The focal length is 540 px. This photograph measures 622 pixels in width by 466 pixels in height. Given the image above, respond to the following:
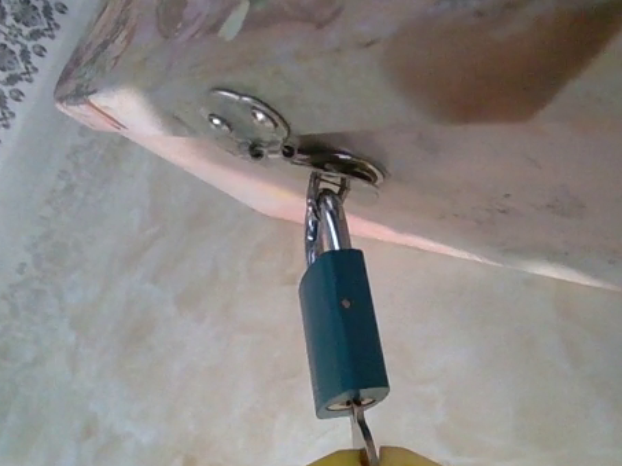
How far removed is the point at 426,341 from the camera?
0.140 meters

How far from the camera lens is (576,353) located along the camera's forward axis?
0.359ft

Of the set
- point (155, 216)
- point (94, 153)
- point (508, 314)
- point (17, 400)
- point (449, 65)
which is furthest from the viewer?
point (94, 153)

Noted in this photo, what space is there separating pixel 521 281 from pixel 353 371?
64 mm

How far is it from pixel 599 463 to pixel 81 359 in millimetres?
280

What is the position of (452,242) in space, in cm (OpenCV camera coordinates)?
(3.5, 0.2, 13.0)

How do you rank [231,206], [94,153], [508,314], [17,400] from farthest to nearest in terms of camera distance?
[94,153] → [17,400] → [231,206] → [508,314]

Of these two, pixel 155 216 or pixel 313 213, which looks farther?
pixel 155 216

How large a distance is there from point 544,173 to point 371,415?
0.304 ft

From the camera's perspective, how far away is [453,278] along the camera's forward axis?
5.59 inches

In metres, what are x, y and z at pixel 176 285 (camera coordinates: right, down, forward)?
(-0.063, 0.025, 0.259)

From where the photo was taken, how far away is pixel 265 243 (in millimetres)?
218

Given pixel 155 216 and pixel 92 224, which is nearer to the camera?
pixel 155 216

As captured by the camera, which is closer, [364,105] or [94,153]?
[364,105]

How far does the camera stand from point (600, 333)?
107mm

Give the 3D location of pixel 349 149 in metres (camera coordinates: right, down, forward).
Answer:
(0.007, -0.014, 0.092)

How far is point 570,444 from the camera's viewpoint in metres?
0.102

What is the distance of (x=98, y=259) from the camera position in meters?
0.354

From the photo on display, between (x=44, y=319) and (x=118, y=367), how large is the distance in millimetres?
146

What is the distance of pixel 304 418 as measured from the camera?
0.161m

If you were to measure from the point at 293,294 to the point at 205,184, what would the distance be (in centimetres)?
11.2

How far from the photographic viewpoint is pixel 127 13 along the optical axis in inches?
5.91

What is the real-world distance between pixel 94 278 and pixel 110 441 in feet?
0.423
